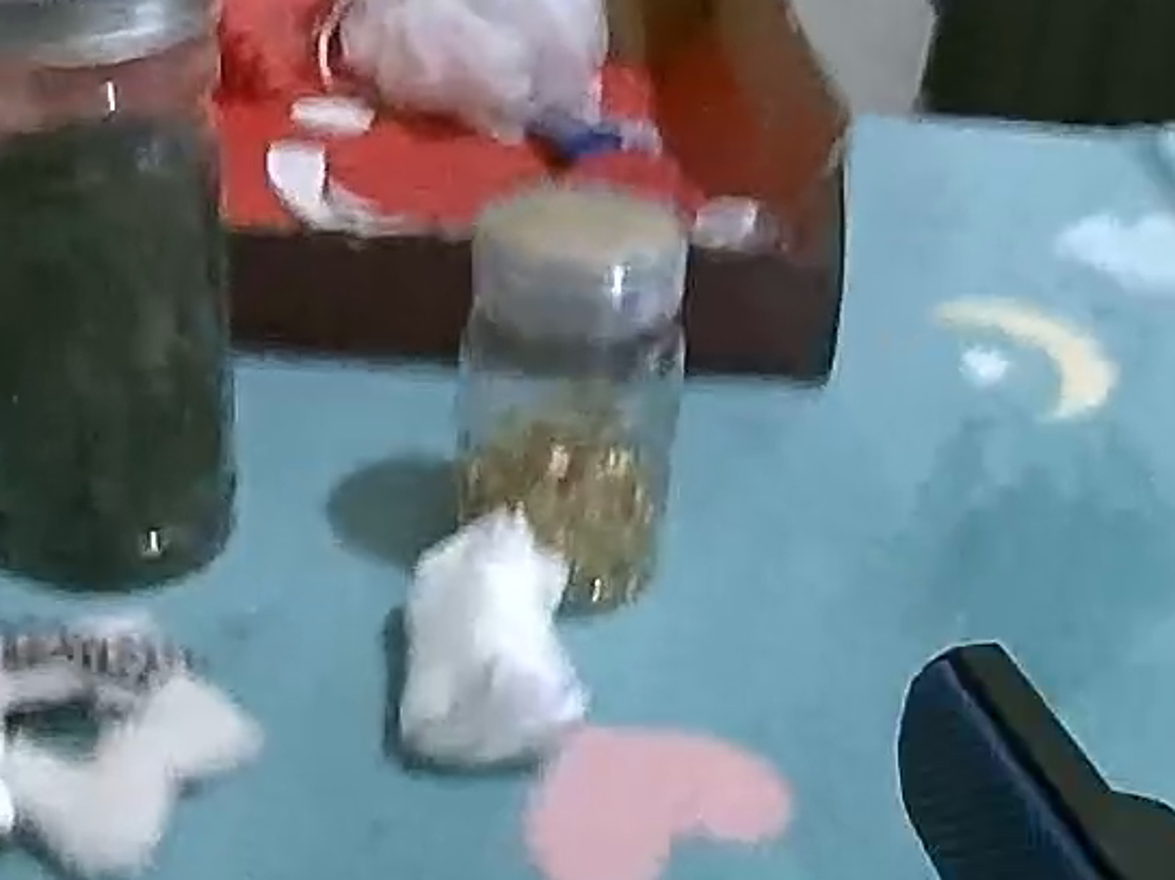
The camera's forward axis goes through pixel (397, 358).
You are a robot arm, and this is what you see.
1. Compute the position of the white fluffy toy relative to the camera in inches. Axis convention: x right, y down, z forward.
[-2.1, 3.0, 8.4]
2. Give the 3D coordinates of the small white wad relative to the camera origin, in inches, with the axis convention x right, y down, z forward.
[0.6, 2.4, 8.7]
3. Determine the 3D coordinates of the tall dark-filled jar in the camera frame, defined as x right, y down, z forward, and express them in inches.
[-2.1, -0.1, 9.1]
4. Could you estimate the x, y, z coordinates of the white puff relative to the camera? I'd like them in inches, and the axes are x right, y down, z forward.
[1.2, -3.5, 18.5]
